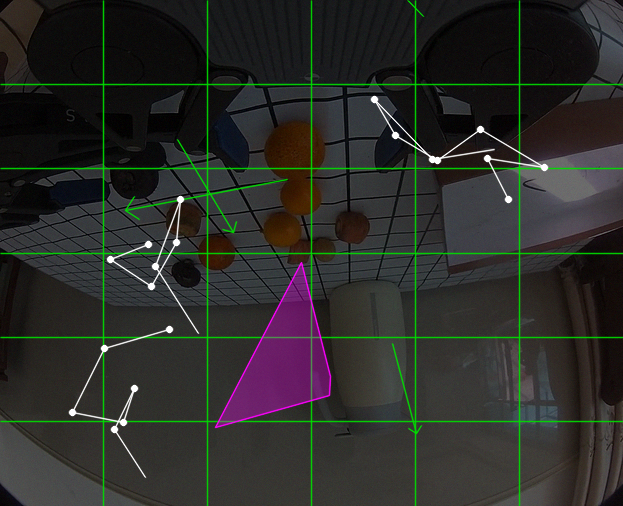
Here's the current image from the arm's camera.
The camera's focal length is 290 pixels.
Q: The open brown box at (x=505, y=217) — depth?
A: 29.7 centimetres
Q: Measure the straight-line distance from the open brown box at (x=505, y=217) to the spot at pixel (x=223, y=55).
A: 35.5 centimetres
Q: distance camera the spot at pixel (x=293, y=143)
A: 17.0 centimetres
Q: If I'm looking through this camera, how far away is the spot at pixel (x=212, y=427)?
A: 51.7 centimetres
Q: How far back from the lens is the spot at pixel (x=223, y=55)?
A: 5.1 centimetres
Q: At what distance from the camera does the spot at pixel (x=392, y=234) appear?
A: 33.8 centimetres
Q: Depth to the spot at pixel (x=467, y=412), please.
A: 47.4 centimetres
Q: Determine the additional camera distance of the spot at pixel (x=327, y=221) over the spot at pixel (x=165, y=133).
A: 22.0 centimetres
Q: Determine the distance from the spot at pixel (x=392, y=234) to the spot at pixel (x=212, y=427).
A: 55.7 centimetres
